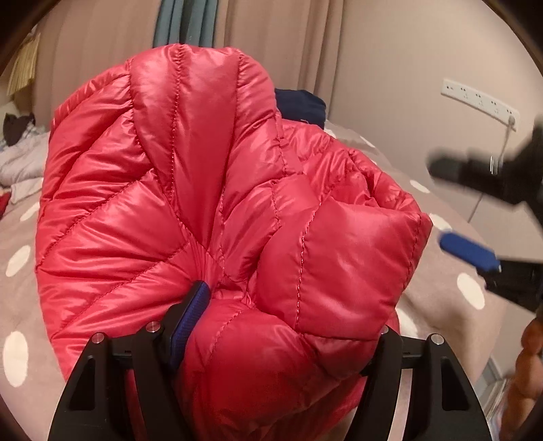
<question>Would the spot at pixel [160, 372] be farther from the viewpoint than the spot at pixel [408, 108]?</question>
<answer>No.</answer>
<question>Would the spot at pixel [411, 83] be farther from the viewpoint than the spot at pixel [314, 90]?</question>
<answer>No.</answer>
<question>Would the spot at pixel [365, 64] be farther from the viewpoint than the spot at pixel [386, 392]?</question>
<answer>Yes.</answer>
<question>Find the distance between the spot at pixel [308, 62] and the camera.</question>
<answer>1072 millimetres.</answer>
<question>dist the spot at pixel [160, 372] to the spot at pixel [365, 64]?</question>
<answer>1627 millimetres.</answer>
